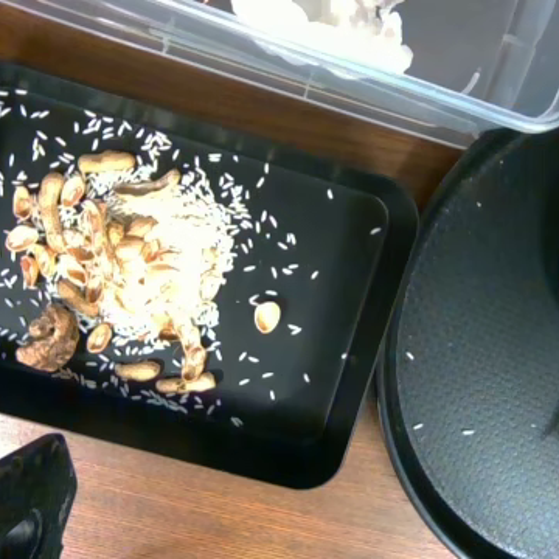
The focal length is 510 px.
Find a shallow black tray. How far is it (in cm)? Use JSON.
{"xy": [253, 435], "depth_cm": 33.0}
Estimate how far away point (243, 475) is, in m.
0.302
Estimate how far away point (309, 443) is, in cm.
33.2
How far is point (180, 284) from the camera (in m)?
0.308
